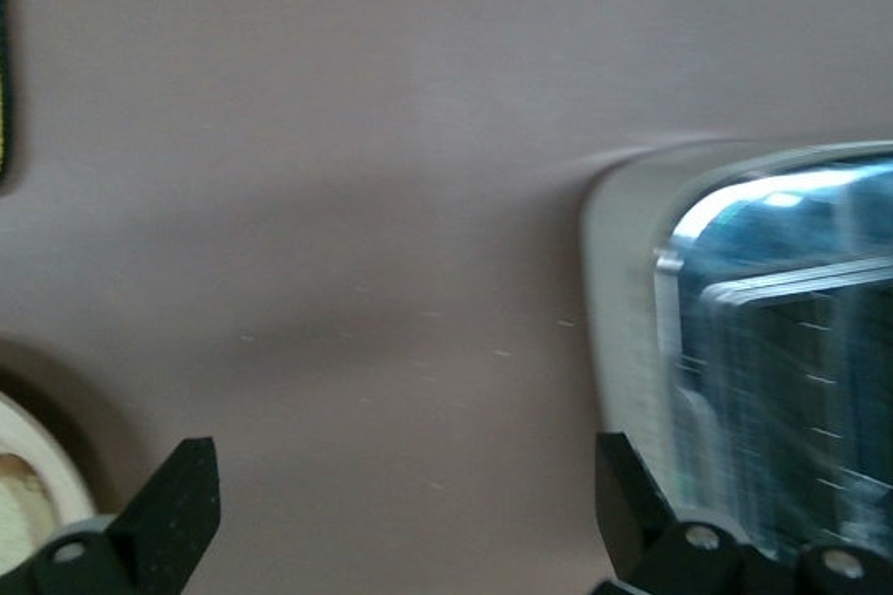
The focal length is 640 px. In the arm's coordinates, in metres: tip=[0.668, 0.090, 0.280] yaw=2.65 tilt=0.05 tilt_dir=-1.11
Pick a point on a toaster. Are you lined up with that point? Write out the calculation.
Toaster: at (810, 358)
Spot straight below the gripper: (445, 262)
Gap right in the image ≈ 0.166 m
Gap up in the image ≈ -0.018 m
Image right, in the arm's axes = (cos(yaw), sin(yaw)) = (cos(2.65), sin(2.65)) = (-0.882, 0.472)
Image up, in the arm's axes = (-sin(yaw), cos(yaw)) = (-0.472, -0.882)
Move = gap right · image right + gap up · image up = 0.166 · (-0.882, 0.472) + (-0.018) · (-0.472, -0.882) = (-0.138, 0.094) m
Goal = tip + move = (0.668, 0.090) + (-0.138, 0.094) = (0.530, 0.184) m
Length of the move = √((-0.138)² + 0.094²) = 0.167 m
Lined up (within 0.02 m)? 0.167 ≥ 0.02, so no
